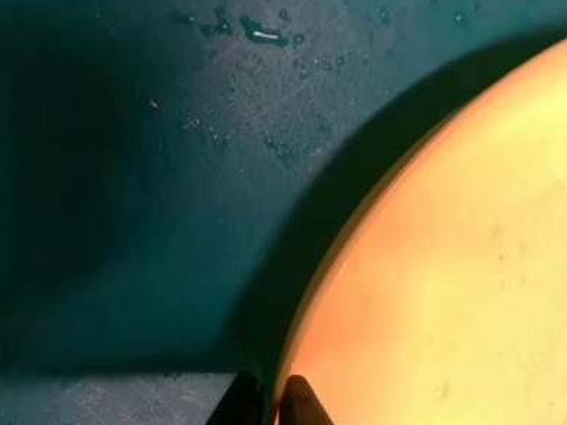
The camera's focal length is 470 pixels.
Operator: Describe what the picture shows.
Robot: A yellow-orange, round, plate-like object with dark gripper tips at its rim sits over a dark green, scratched surface dotted with water droplets.
Operator: what is distance of the spot at pixel (23,146) to the camera
A rough figure will do. Reply in plain English.
Robot: The spot at pixel (23,146) sits about 3 inches away.
Operator: How far does pixel (159,61) sit from pixel (156,202)? A rough figure will do. Reply in plain English.
Robot: Straight line: 1 inch.
Operator: Between the spot at pixel (23,146) and pixel (6,291), how far is it? A rough figure will do. Reply in plain English.
Robot: The distance is about 1 inch.
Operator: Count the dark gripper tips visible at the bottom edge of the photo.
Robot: Two gripper tips
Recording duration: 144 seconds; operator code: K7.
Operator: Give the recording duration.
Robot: The recording duration is 144 seconds.
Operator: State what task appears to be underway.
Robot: The gripper seems to be grasping a round, plate-like object by its rim.
